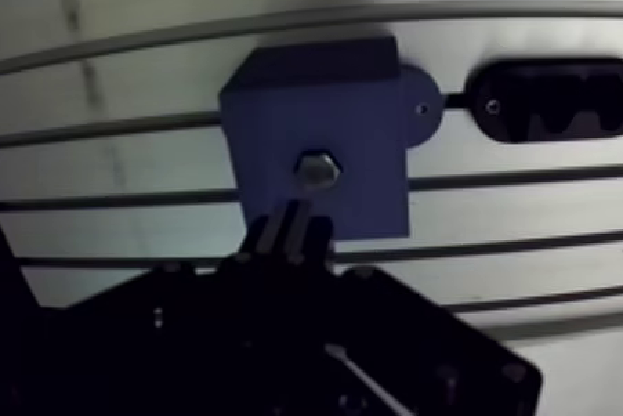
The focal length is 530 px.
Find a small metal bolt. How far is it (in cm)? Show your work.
Location: (317, 172)
Edge pixels: (294, 172), (341, 172)
Apparent size = 341 - 294 = 47 px
True size ≈ 2.0 cm
Depth = focal length × true size / apparent size = 530 × 2.0 / 47 = 22.6 cm
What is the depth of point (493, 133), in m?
0.281
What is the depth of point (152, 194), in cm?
31.3
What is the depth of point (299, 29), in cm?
26.4
